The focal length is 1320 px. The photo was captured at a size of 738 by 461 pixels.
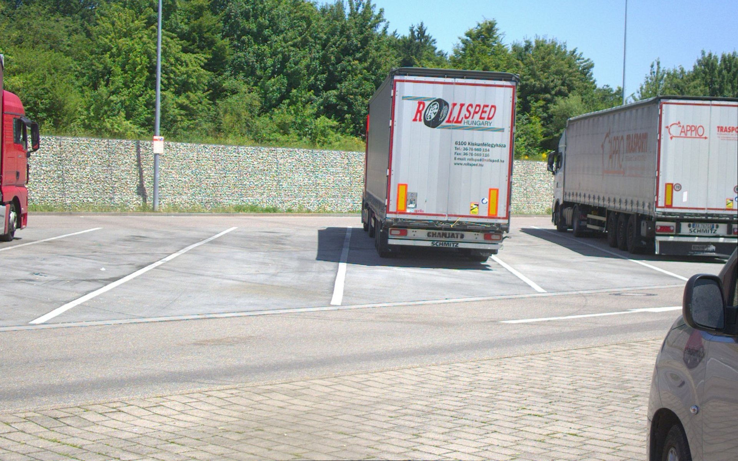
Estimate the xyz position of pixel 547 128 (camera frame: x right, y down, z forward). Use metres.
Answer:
(9.51, -5.09, 69.08)

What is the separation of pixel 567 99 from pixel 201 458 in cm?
6531

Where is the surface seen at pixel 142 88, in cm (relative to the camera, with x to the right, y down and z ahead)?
(-870, -530, 5111)

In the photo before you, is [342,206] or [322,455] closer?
[322,455]

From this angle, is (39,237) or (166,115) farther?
(166,115)

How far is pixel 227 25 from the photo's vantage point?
56.2m

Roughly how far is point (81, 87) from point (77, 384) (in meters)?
39.6

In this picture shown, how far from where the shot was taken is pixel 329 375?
11.0m

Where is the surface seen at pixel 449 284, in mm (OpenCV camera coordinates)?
(1470, 1032, 23301)

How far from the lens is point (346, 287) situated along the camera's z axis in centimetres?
2181

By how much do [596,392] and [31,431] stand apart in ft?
13.9

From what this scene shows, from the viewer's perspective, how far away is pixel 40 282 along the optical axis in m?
20.3

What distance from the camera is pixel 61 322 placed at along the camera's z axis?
1574cm

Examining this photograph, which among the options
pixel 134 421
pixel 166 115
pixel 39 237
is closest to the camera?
pixel 134 421

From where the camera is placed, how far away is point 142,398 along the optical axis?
31.9ft

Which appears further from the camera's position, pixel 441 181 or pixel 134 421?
pixel 441 181

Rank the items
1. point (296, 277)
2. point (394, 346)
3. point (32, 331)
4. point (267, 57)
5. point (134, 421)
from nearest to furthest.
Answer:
point (134, 421) → point (394, 346) → point (32, 331) → point (296, 277) → point (267, 57)

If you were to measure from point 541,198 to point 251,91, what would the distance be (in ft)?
57.2

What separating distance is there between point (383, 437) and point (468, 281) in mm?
16195

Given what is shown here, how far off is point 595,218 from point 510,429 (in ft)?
114

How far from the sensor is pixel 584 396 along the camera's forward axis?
376 inches

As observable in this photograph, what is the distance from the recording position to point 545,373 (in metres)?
10.7

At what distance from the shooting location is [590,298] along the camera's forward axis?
2124 centimetres
